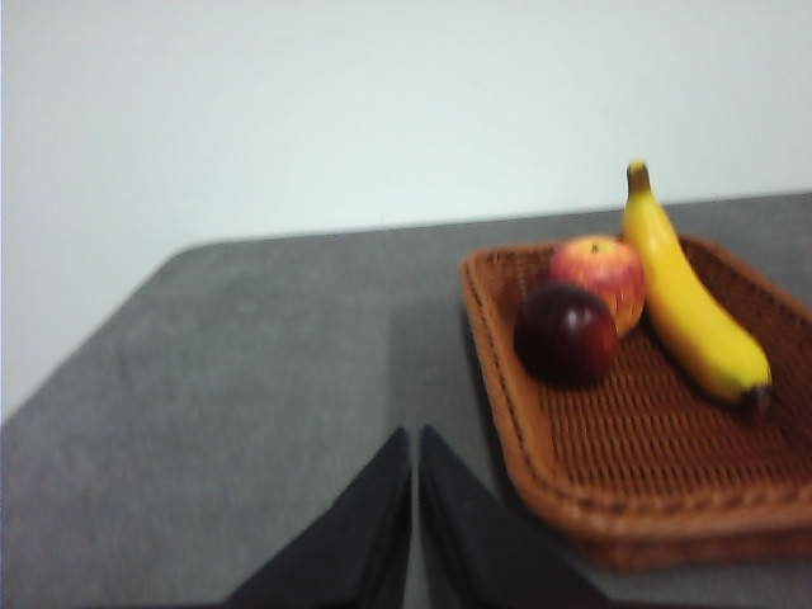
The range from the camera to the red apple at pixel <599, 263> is 0.385 metres.
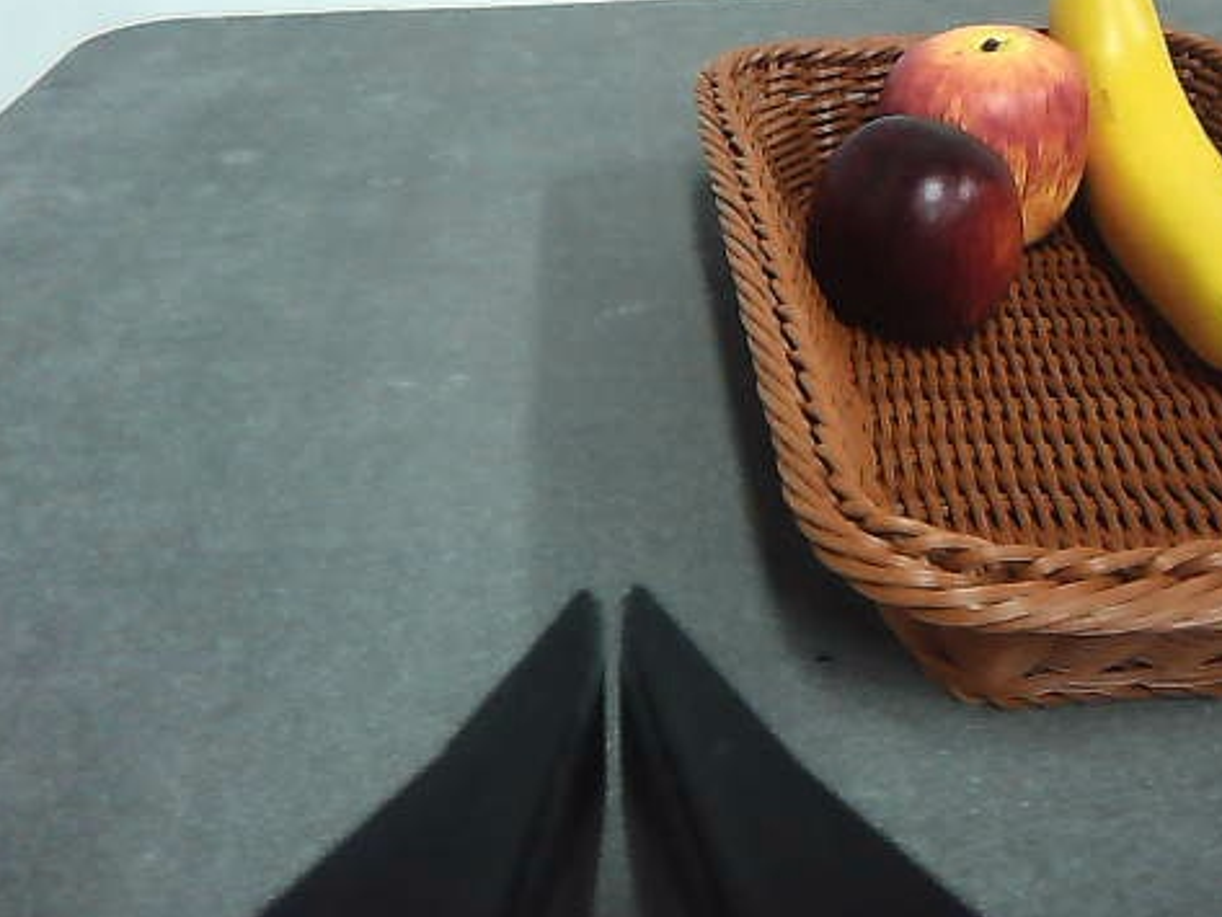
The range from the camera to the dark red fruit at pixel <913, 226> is 0.330 metres.
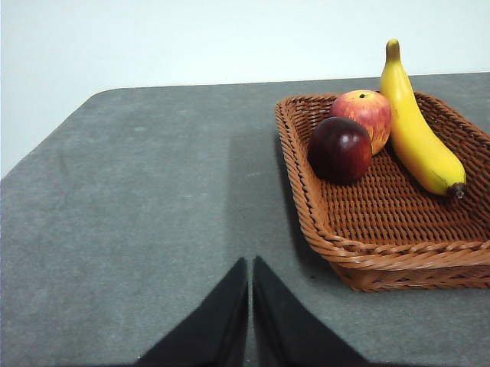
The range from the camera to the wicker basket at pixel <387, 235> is 0.294 metres.
